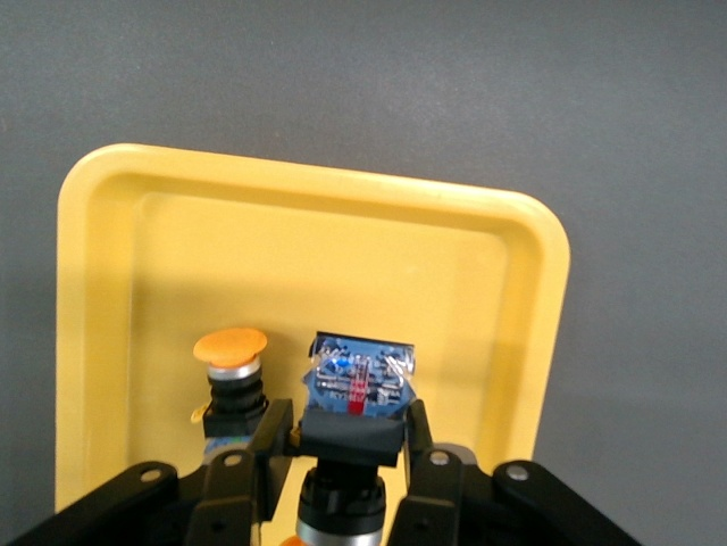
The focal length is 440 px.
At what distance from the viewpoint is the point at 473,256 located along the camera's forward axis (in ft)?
0.842

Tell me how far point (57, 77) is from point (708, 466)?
45.7cm

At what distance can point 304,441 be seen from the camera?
0.140m

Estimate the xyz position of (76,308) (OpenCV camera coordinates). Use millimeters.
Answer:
(-150, 18, 226)

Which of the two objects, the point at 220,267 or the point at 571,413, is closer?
the point at 220,267

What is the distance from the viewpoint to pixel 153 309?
25.6 centimetres

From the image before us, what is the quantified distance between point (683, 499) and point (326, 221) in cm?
29.4

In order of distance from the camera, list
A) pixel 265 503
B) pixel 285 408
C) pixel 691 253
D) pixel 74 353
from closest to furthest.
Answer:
pixel 265 503
pixel 285 408
pixel 74 353
pixel 691 253

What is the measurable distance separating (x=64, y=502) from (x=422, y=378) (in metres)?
0.214

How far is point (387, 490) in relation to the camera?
281mm

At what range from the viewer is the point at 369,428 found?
139mm

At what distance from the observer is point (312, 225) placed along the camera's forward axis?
25.1 centimetres

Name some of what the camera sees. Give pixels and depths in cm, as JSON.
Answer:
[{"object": "dark-bodied button", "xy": [354, 393], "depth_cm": 14.5}]

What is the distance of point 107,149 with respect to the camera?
0.705 feet

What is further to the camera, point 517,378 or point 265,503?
point 517,378

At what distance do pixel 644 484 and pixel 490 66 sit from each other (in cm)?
27.9

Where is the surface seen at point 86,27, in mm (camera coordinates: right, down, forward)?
(-151, -133, 235)

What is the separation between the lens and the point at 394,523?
8.5 cm
